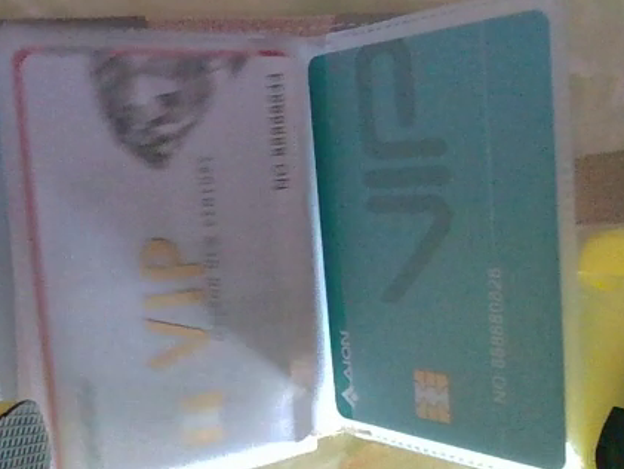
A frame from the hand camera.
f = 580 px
### If a robot mixed up left and right and fetched what it thought was the right one of the teal card at 443,232 and the white card at 154,261 in this image, which would it bring, the white card at 154,261 or the teal card at 443,232?
the white card

### Should I tell a person facing the camera to turn to their right from the white card at 154,261 to find the teal card at 443,232?
no

